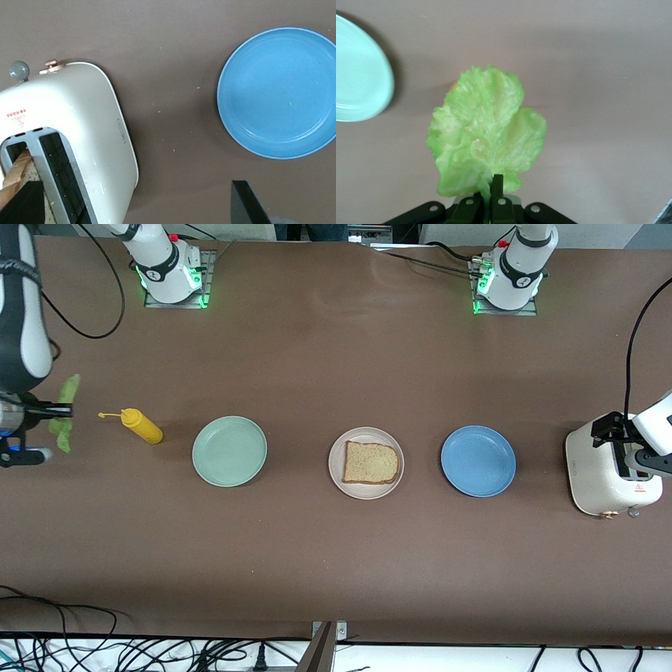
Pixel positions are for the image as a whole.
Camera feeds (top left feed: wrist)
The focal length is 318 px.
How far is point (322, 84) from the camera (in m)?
0.474
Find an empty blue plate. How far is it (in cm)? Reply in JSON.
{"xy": [286, 92], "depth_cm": 48.1}
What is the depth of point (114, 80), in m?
0.504
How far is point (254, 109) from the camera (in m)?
0.488
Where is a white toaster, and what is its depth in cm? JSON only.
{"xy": [78, 122], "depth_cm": 35.1}
